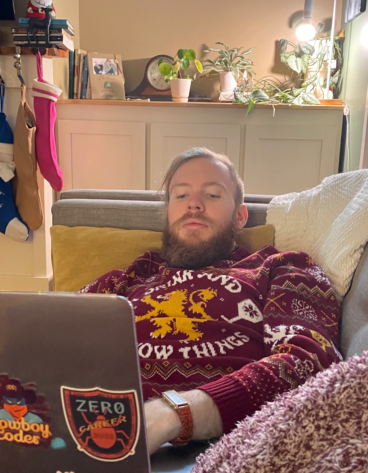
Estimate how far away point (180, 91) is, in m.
3.363
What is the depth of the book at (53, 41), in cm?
245.5
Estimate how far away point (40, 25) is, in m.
2.436
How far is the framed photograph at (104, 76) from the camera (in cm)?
343.0
